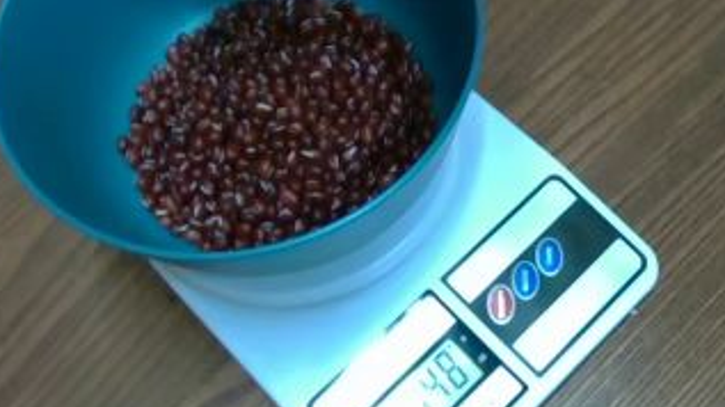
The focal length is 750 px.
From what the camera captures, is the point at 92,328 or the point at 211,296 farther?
the point at 92,328

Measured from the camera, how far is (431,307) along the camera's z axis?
294 millimetres

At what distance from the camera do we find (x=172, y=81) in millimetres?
324

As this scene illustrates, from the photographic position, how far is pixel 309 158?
11.15 inches

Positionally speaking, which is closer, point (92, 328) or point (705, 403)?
point (705, 403)

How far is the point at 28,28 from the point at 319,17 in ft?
0.353

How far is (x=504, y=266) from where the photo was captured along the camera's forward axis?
0.975 ft

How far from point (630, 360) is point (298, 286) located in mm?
137

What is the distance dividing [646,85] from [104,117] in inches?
9.43

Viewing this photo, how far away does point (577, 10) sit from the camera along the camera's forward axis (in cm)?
37.0

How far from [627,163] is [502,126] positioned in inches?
2.45

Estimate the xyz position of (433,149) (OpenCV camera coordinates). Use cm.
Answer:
(2.3, -1.6, 23.2)

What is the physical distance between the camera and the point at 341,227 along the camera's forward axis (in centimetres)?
22.7

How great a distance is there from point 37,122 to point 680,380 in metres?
0.261

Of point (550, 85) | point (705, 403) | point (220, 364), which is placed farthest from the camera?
point (550, 85)

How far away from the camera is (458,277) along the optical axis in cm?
29.7

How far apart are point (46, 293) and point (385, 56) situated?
182mm

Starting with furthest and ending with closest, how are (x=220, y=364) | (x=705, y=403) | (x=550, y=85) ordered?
(x=550, y=85) → (x=220, y=364) → (x=705, y=403)

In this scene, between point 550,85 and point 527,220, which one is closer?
point 527,220

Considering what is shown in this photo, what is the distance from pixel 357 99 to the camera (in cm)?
29.6

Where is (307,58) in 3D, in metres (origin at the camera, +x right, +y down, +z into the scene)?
(-0.021, -0.058, 0.309)

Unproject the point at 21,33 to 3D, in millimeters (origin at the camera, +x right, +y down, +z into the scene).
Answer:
(-117, -59, 282)

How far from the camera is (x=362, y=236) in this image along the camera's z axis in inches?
9.94
